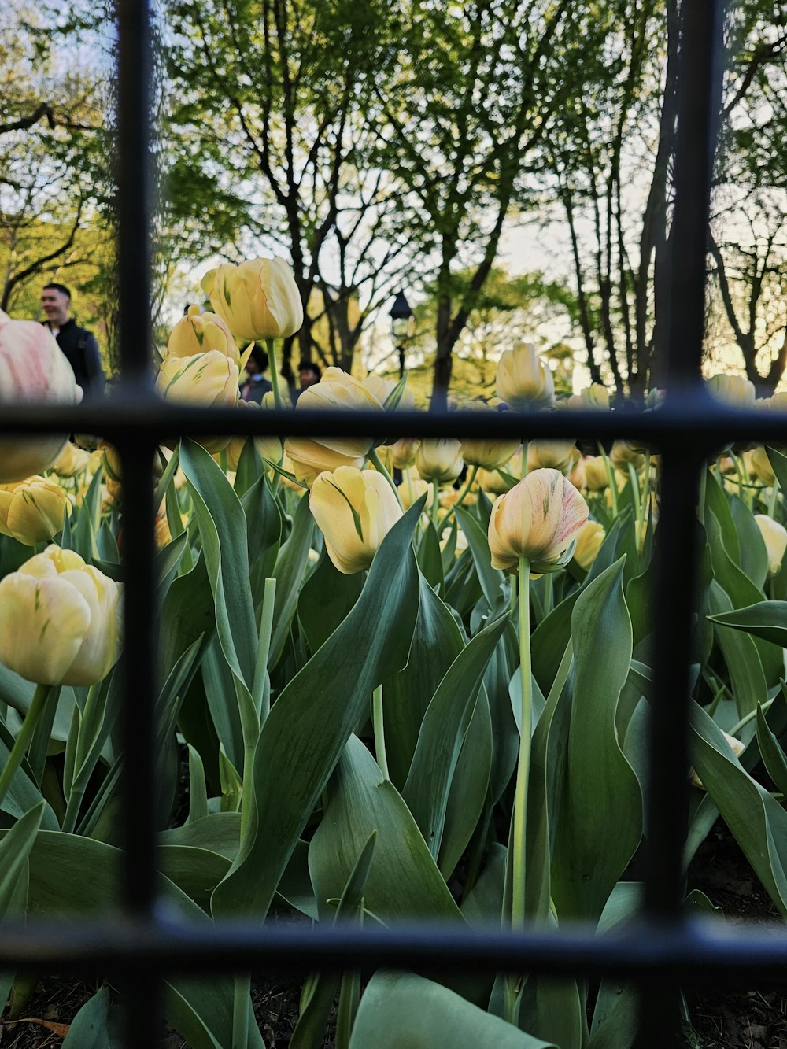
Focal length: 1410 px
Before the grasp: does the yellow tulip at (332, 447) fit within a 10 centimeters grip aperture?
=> Yes.
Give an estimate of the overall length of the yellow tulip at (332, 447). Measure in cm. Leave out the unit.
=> 7.0
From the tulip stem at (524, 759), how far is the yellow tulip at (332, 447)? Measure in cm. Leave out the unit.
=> 20.9
